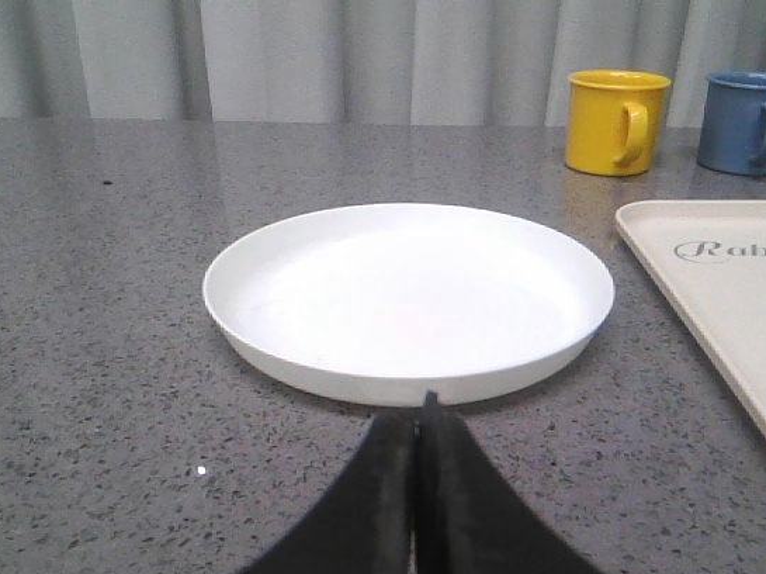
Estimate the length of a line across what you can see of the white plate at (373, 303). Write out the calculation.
Real span ~ 16.9 cm
Opposite edges: (207, 305), (610, 305)
Apparent span = 610 - 207 = 403 px
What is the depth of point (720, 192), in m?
0.507
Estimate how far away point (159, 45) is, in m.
0.671
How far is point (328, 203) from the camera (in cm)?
47.8
